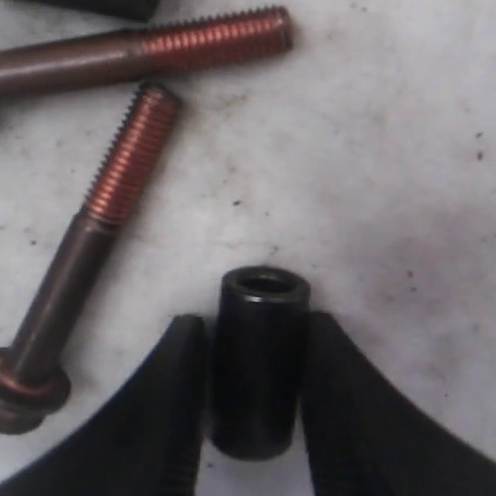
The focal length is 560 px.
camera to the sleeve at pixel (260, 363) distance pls The distance between the lens and the sleeve at pixel (260, 363) is 10.4 centimetres.
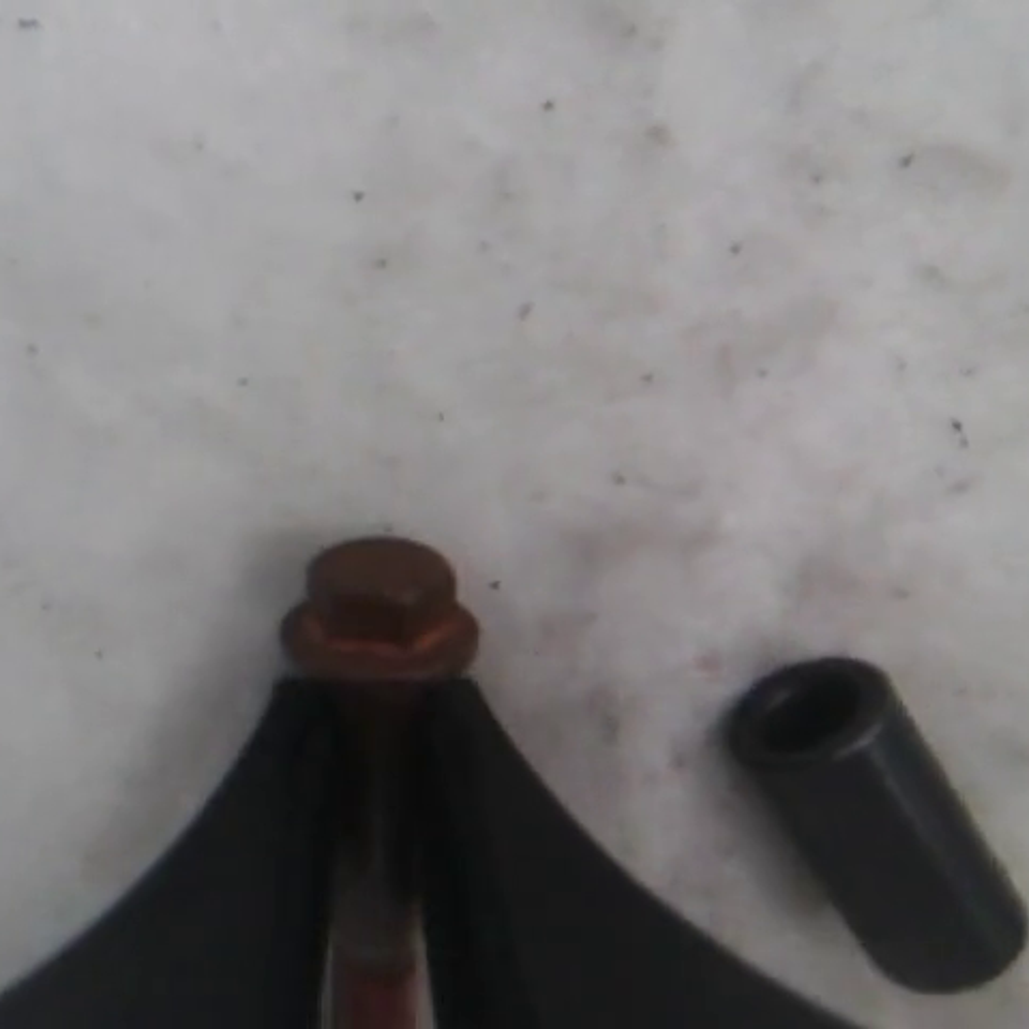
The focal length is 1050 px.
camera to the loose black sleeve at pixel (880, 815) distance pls The distance between the lens and the loose black sleeve at pixel (880, 815) is 10.3 centimetres.
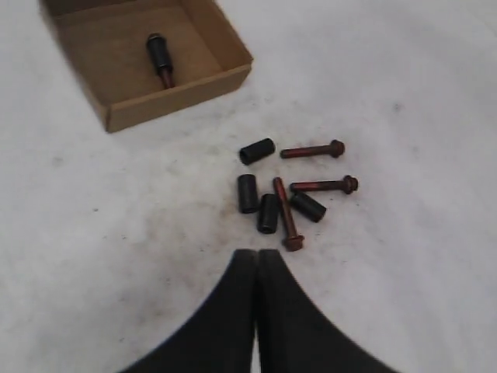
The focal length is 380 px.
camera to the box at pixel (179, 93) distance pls The distance between the lens and the box at pixel (179, 93) is 35.3 centimetres.
